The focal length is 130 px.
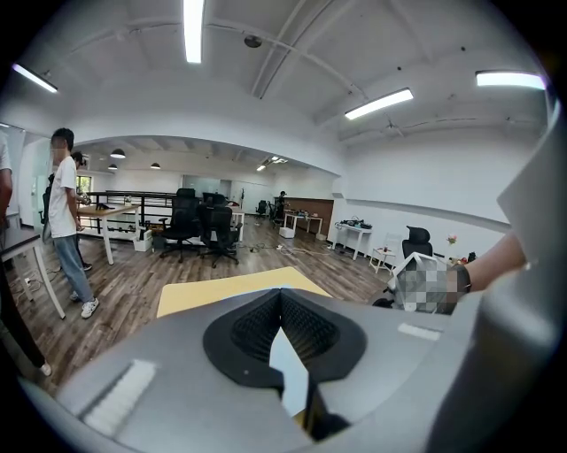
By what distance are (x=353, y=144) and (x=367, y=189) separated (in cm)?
153.0

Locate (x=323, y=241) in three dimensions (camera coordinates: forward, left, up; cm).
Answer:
(455.6, -154.4, -61.9)

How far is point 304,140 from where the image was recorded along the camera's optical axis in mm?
3020

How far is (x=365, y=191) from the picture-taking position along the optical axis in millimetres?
3217

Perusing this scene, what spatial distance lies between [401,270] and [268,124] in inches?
132.89

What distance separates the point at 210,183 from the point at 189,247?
3.268m

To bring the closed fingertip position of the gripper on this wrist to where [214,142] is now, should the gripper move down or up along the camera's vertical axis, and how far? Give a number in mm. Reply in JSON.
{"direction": "up", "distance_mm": 1710}

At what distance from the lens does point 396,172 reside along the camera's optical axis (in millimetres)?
2458

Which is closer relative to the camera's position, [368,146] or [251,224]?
[368,146]

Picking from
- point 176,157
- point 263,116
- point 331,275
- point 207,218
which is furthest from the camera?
point 176,157

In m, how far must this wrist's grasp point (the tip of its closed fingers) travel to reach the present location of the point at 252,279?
0.516

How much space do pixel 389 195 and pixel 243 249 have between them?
367.4cm

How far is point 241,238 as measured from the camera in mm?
3365

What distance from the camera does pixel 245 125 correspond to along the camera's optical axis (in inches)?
94.63

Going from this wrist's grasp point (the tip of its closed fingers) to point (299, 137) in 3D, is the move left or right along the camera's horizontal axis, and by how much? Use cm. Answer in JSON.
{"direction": "right", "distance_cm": 48.6}

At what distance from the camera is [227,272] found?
184.3cm

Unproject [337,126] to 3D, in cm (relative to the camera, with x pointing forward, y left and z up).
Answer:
(303.6, -156.7, 266.1)

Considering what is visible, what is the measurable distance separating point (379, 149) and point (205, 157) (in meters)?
5.728

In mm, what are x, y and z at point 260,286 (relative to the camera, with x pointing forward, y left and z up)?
(529, 84, -265)

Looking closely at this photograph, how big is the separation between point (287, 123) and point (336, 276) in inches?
137.57

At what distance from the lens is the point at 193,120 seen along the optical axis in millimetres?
1957

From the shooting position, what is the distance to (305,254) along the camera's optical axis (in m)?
3.098

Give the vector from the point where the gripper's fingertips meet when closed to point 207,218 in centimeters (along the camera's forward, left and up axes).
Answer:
(156.5, 98.0, 11.6)

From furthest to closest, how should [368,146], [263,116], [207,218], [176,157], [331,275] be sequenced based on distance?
[176,157], [368,146], [263,116], [331,275], [207,218]

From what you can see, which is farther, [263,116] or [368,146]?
[368,146]

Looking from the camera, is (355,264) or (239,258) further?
(355,264)

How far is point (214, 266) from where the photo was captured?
1.908 metres
